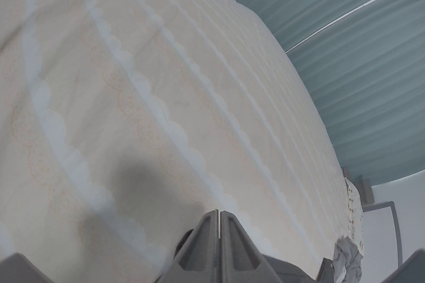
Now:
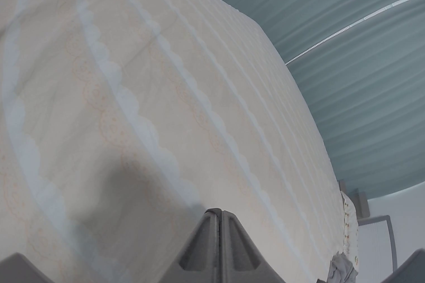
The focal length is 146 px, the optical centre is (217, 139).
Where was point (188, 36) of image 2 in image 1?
[189, 27]
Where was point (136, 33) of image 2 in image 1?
[142, 26]
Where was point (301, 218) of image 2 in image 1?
[303, 197]
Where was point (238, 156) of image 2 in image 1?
[240, 132]
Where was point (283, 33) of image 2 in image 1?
[282, 21]
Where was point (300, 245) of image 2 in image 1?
[303, 222]
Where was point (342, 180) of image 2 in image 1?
[346, 167]
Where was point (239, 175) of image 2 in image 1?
[241, 149]
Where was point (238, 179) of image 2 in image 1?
[240, 152]
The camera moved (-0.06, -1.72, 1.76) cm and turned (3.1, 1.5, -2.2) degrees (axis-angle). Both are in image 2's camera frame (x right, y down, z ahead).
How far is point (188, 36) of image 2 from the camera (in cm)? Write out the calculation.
In image 1: (189, 27)
Lens distortion: too large to triangulate
Depth ≈ 18.3 cm
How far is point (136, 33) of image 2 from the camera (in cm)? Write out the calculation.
In image 1: (142, 26)
Lens distortion: too large to triangulate
Depth ≈ 12.0 cm
